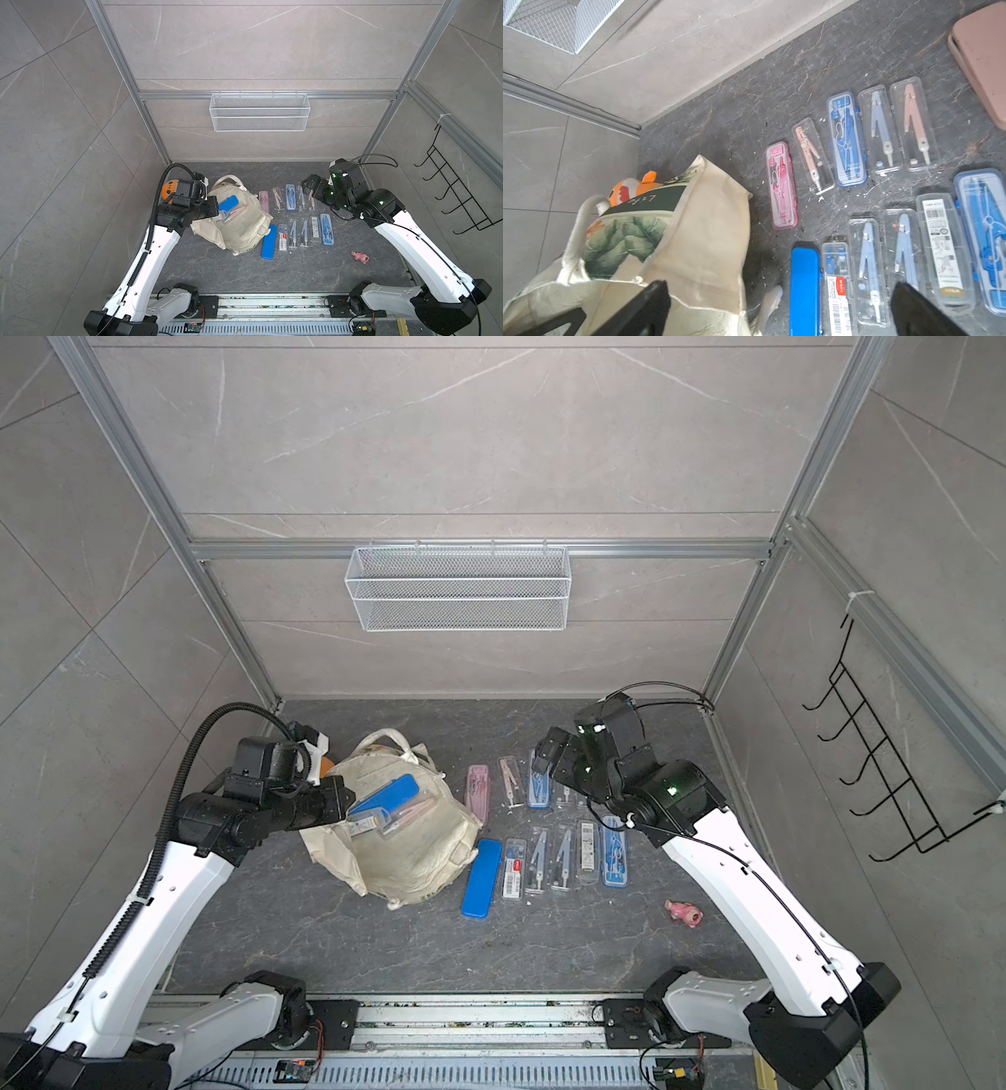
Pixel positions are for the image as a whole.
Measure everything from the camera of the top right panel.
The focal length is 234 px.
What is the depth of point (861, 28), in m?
0.467
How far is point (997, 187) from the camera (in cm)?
30.4
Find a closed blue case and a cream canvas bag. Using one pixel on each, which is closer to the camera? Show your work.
Closed blue case: pixel (804, 304), depth ~ 38.2 cm
Cream canvas bag: pixel (693, 240), depth ~ 31.5 cm
Depths: 31.5 < 38.2
Answer: cream canvas bag
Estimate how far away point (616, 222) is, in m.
0.340
